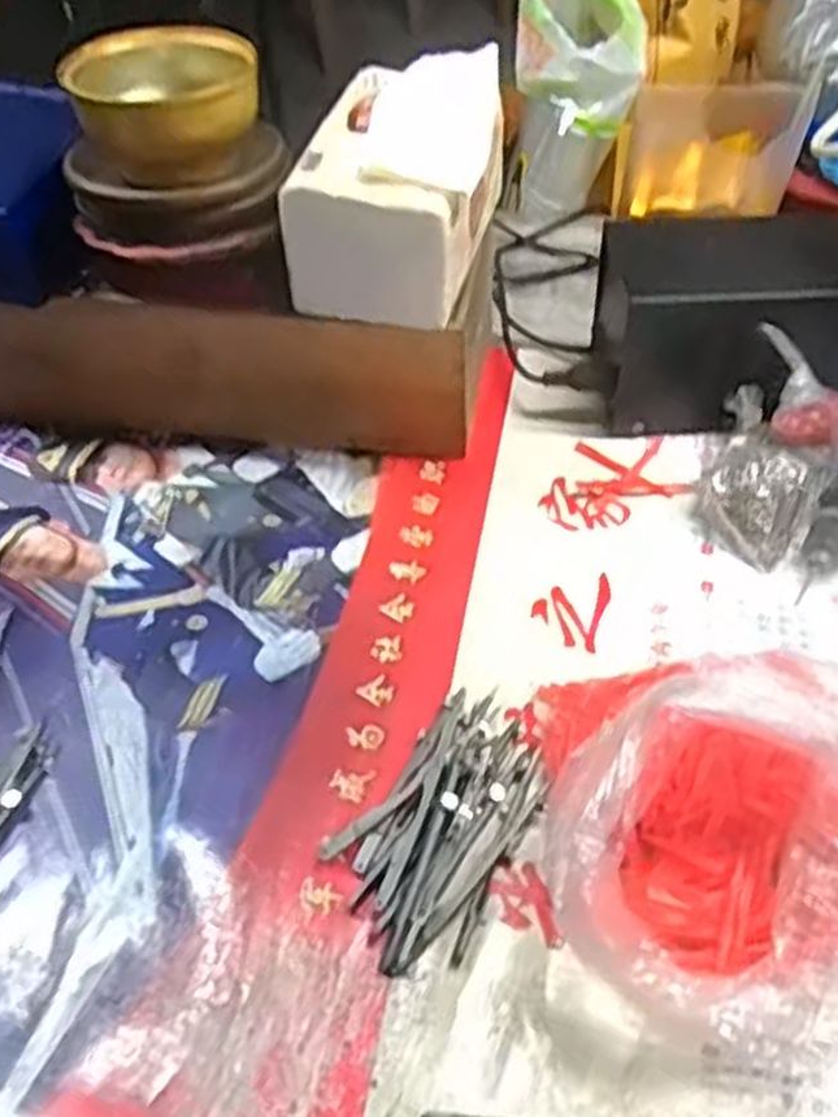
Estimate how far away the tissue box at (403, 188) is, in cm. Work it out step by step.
Endpoints: (423, 55), (423, 329)
Real size ≈ 15.1 cm
Size in pixels = 329 - 55 = 274 px
Focal length ≈ 1040 px
Depth = focal length · real size / size in pixels = 1040 · 15.1 / 274 = 57.3 cm
